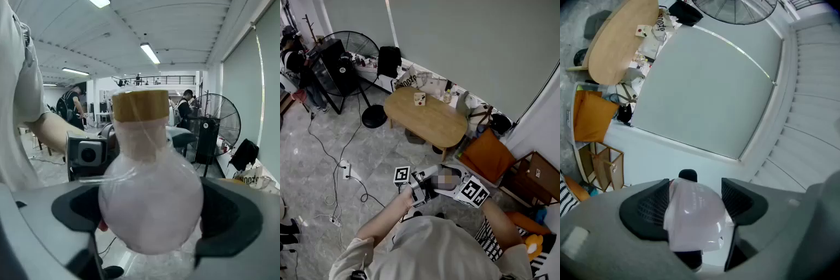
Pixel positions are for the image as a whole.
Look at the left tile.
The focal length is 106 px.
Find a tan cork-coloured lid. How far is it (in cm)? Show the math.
Pixel: (141, 105)
Opposite edges: (139, 90), (141, 120)
Apparent size = √((141 − 139)² + (120 − 90)²) = 30 px
True size ≈ 2.0 cm
Depth = focal length × true size ÷ apparent size = 106 × 2.0 ÷ 30 = 7.1 cm
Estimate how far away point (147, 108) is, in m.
0.068
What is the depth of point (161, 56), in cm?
339.3
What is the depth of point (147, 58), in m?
3.573
